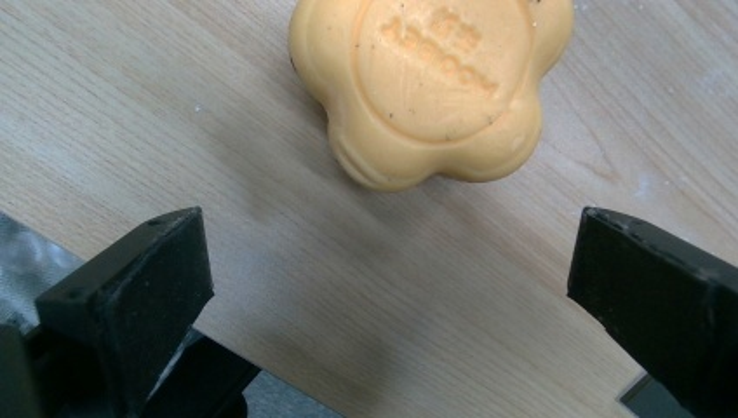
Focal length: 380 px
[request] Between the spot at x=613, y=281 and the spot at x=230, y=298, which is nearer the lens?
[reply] It looks like the spot at x=613, y=281 is nearer.
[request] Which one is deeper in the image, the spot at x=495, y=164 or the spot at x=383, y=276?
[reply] The spot at x=383, y=276 is further away.
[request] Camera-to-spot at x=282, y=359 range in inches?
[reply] That's 5.1 inches.
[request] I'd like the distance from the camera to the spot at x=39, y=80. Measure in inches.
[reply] Estimated at 4.3 inches.
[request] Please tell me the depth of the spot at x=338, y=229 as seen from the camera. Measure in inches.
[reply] Maybe 4.8 inches.
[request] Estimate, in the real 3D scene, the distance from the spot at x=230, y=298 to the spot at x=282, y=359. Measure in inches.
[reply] Straight line: 1.1 inches.
